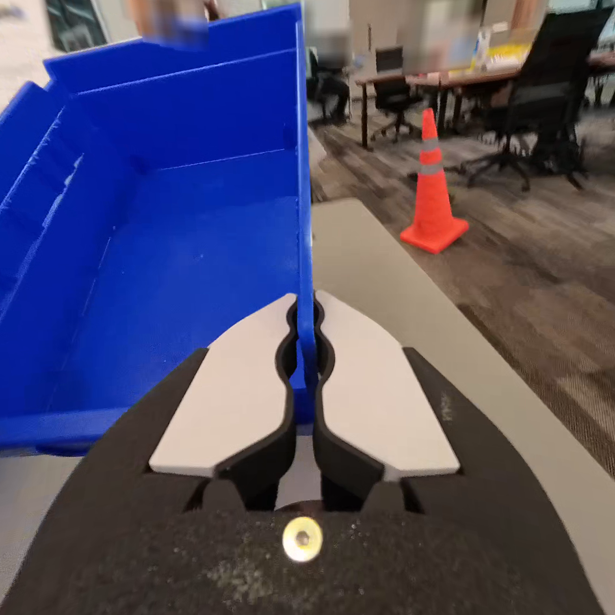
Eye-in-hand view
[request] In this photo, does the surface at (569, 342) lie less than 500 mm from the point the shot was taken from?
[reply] No.
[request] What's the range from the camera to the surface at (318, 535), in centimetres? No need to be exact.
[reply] 5 cm from the camera.
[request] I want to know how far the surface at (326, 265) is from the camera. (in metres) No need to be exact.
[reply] Roughly 0.52 m from the viewpoint.
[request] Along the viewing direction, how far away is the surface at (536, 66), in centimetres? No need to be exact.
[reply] The camera is 210 cm from the surface at (536, 66).
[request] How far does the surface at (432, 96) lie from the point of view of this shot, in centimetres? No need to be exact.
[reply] The camera is 252 cm from the surface at (432, 96).
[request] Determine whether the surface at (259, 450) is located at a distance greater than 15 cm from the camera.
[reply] No.
